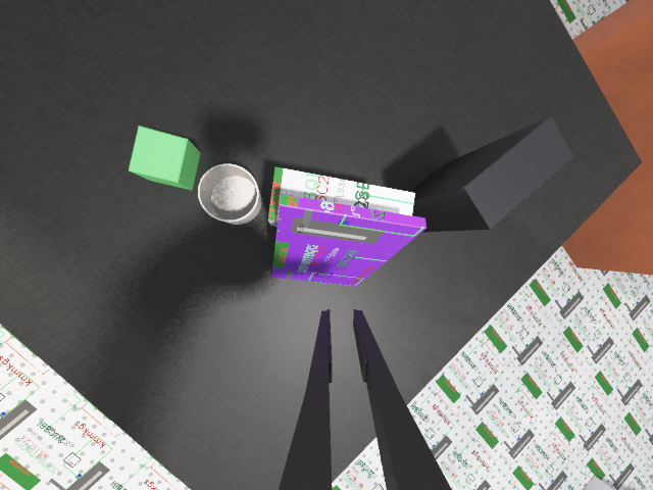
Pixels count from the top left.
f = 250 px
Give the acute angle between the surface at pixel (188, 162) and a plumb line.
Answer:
0 degrees.
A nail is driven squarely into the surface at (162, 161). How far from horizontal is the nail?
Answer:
90 degrees.
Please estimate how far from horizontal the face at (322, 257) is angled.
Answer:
64 degrees.
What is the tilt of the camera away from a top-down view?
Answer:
11 degrees.
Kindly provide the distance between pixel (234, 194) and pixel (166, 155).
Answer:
56 mm.
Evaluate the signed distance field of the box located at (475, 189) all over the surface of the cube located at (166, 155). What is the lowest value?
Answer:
183 mm.
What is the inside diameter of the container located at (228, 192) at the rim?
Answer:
42 mm.
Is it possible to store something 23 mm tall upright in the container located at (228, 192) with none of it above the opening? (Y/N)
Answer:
Y.
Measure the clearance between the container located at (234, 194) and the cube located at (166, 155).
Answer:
16 mm.
